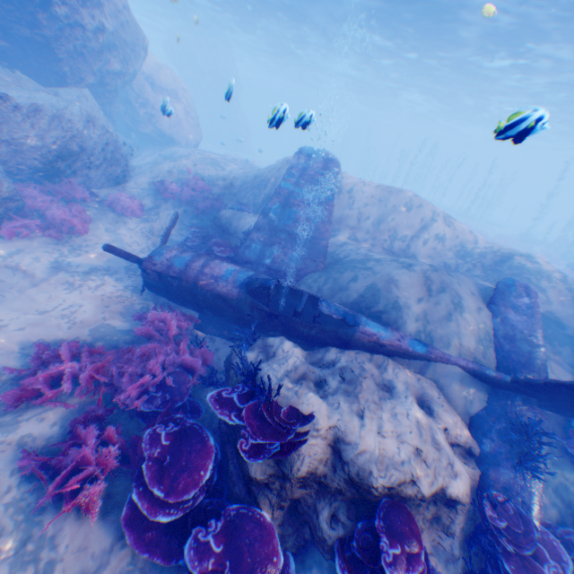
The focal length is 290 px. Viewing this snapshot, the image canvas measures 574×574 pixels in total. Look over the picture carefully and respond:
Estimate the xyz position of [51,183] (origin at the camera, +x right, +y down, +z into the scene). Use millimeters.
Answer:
(-8530, -3753, 10398)

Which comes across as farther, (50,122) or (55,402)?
(50,122)

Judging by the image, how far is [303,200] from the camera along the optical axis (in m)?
9.59

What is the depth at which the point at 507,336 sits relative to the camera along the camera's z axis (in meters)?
6.23

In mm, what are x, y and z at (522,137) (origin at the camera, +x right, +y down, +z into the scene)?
(2761, -1751, 3365)

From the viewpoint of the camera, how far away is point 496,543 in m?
4.31

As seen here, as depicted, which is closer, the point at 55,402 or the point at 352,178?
the point at 55,402

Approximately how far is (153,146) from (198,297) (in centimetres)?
1830

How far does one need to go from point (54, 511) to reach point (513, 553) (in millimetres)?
6495

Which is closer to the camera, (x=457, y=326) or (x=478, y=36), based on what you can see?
(x=457, y=326)

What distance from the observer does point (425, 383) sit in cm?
565

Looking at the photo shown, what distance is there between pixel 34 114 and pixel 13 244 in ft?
14.4

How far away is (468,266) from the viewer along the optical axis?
9.49 meters

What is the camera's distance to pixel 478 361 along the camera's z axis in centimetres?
588

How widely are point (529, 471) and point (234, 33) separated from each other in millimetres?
44488

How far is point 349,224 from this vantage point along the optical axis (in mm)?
11188

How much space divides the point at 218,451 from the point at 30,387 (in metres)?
3.37

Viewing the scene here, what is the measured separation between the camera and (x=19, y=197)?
8703mm

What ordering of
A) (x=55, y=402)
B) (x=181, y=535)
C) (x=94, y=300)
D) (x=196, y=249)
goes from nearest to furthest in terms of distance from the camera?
(x=181, y=535) < (x=55, y=402) < (x=94, y=300) < (x=196, y=249)

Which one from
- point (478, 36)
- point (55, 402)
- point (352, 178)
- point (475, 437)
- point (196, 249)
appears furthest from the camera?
point (478, 36)

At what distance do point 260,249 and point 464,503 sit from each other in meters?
7.14

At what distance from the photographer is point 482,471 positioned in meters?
5.04

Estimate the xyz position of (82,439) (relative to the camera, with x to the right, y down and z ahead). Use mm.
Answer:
(-3130, 2332, 4402)
